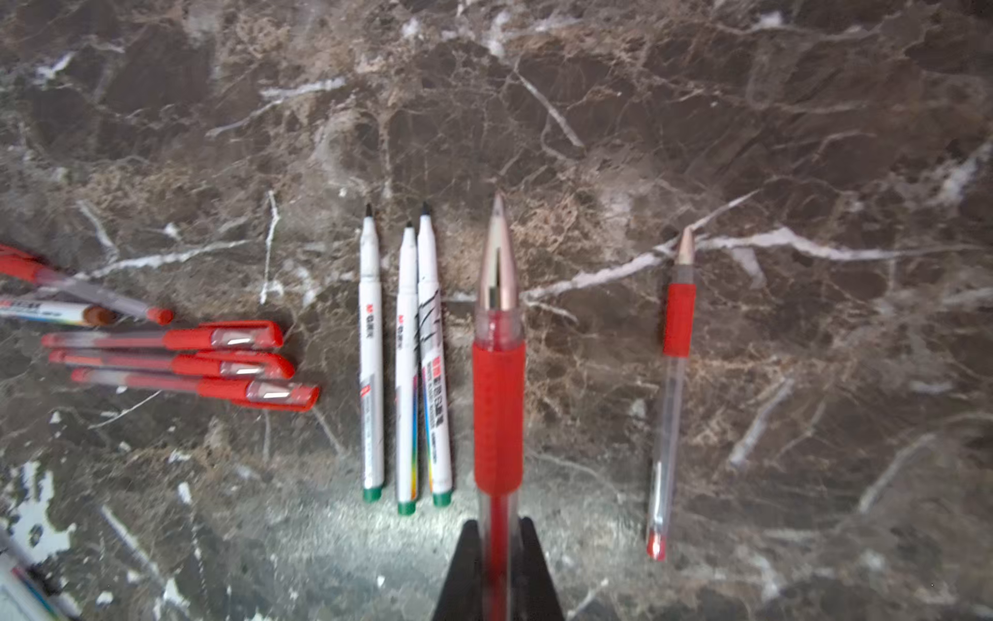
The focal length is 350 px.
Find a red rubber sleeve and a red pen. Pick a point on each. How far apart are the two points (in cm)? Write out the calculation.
Red rubber sleeve: at (505, 417), depth ≈ 8.3 cm
Red pen: at (264, 365), depth ≈ 17.8 cm
Difference across the image ≈ 12.0 cm
Depth difference = 17.8 − 8.3 = 9.5 cm
Distance = √(difference across the image² + depth difference²) = √(12.0² + 9.5²) = 15.3 cm
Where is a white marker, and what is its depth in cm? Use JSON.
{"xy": [429, 294], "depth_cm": 16.3}
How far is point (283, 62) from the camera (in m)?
0.180
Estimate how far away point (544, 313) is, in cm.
16.4
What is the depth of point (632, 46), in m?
0.156
